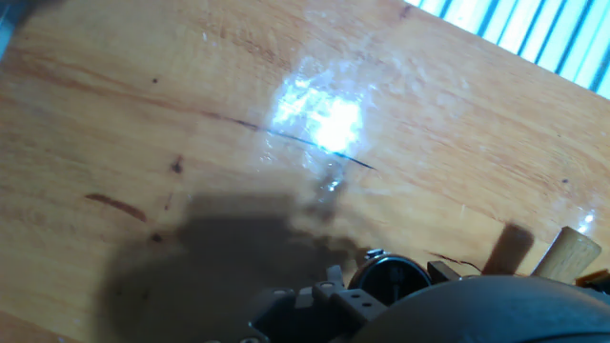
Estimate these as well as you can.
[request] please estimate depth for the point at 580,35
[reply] 45 cm
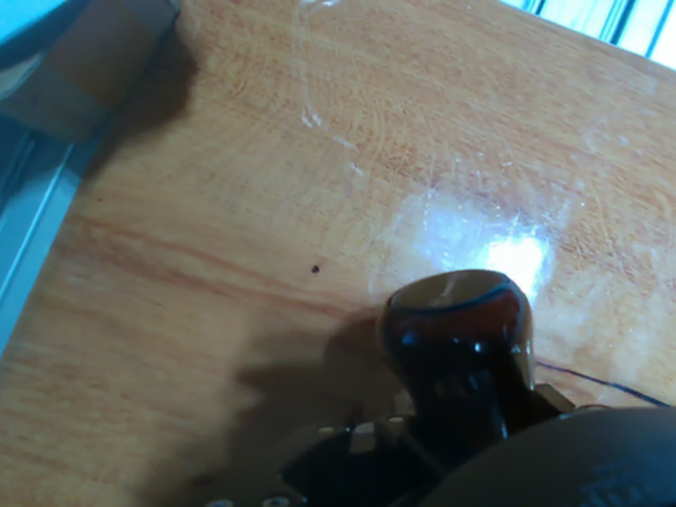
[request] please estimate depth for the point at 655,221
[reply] 33 cm
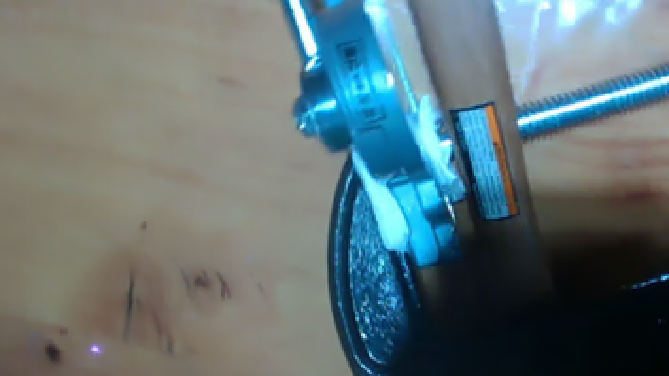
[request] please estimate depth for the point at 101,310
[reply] 46 cm
